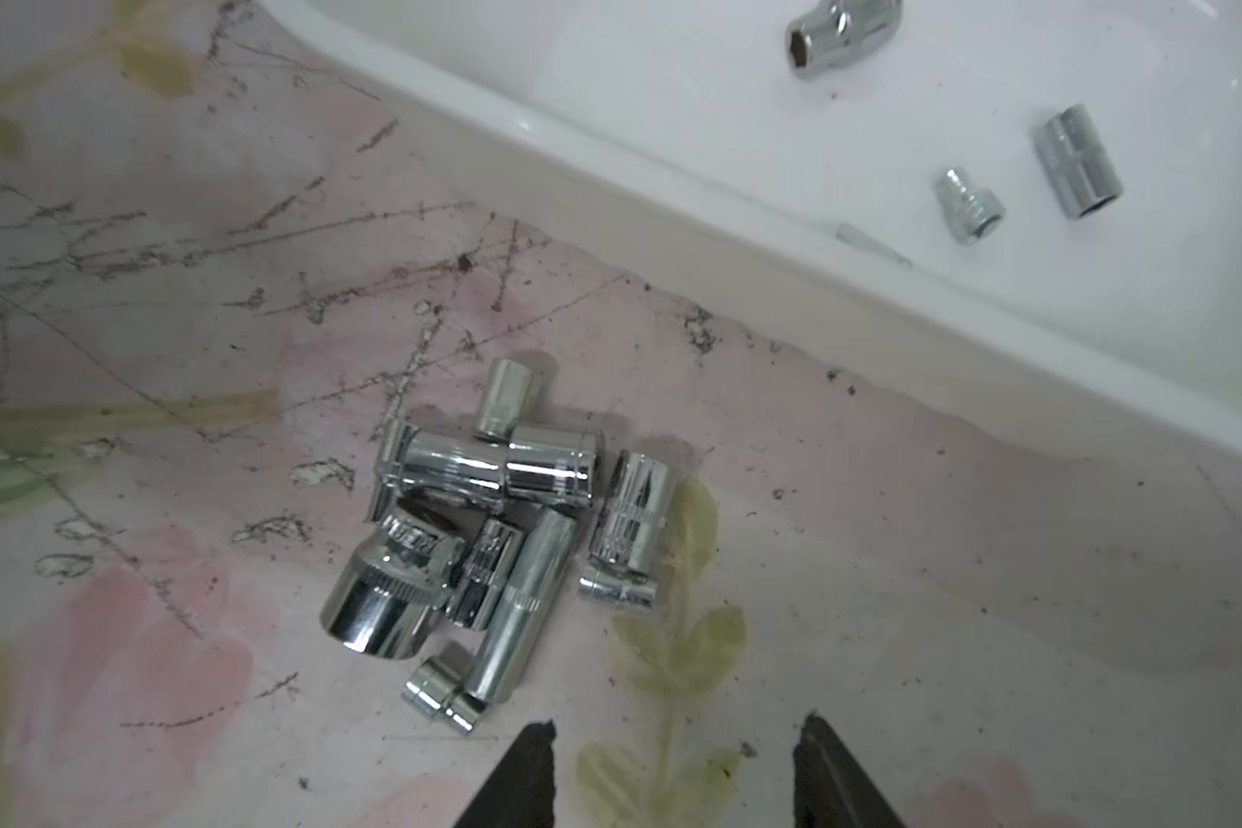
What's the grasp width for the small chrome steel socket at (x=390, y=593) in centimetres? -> Probably around 2.4 cm.
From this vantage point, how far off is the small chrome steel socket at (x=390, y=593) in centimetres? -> I'd estimate 12.0 cm.
